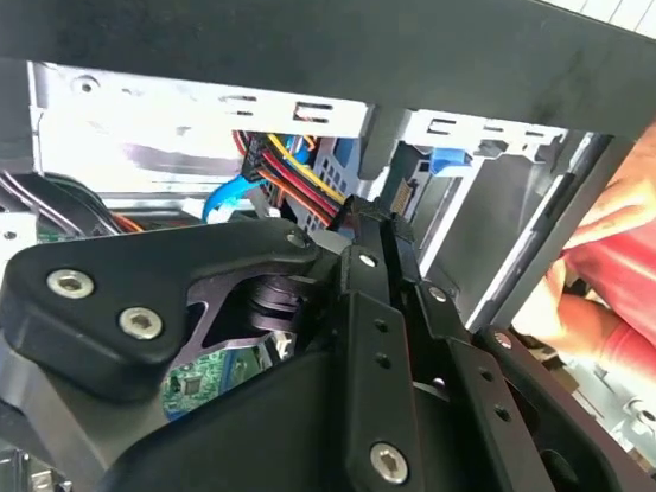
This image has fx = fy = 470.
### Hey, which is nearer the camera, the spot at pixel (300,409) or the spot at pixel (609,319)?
The spot at pixel (300,409)

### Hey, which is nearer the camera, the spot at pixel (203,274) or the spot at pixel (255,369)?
The spot at pixel (203,274)

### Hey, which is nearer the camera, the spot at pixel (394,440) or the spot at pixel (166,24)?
The spot at pixel (394,440)

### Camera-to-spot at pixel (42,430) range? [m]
~0.071 m

